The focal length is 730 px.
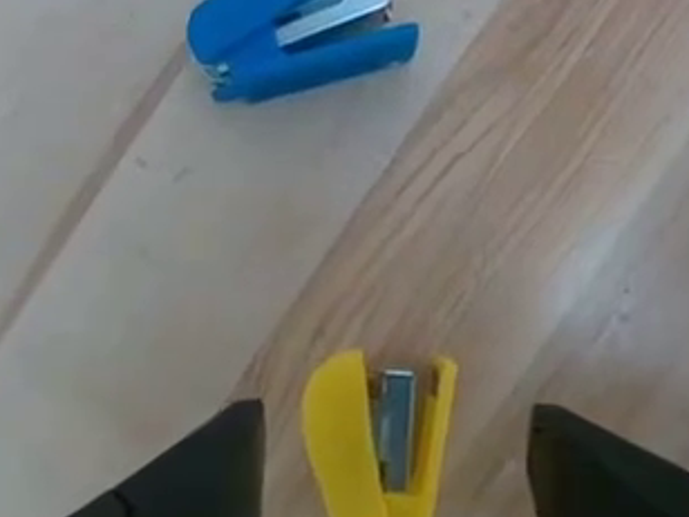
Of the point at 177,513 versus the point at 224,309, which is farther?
the point at 224,309

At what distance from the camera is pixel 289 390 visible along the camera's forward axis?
0.138 meters

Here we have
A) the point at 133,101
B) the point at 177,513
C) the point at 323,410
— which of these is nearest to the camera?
the point at 177,513

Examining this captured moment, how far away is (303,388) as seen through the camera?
0.138 meters

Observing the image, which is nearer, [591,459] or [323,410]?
[591,459]

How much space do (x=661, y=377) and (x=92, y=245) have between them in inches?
4.39

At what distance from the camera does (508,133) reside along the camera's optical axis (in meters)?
0.140

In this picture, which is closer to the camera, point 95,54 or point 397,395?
point 397,395

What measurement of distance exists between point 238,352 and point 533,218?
62 millimetres

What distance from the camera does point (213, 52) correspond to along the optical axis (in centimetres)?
12.7

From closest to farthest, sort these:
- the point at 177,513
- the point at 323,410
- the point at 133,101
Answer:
the point at 177,513 < the point at 323,410 < the point at 133,101

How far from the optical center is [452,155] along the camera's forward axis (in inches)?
5.53

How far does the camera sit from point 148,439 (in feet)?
0.453

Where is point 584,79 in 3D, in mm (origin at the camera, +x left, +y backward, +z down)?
(-45, -141, -34)

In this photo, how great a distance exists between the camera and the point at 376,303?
0.139m

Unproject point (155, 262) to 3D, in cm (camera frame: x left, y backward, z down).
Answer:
(3.7, -14.1, 0.1)

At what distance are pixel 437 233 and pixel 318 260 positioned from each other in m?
0.023

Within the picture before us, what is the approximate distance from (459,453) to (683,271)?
0.177ft

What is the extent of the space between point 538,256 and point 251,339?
57 millimetres

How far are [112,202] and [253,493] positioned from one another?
0.072 metres

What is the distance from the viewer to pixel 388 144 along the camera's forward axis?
141 mm

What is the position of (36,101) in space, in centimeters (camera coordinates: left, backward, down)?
(6.1, -14.4, -3.1)

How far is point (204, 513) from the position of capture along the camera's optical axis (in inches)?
2.80
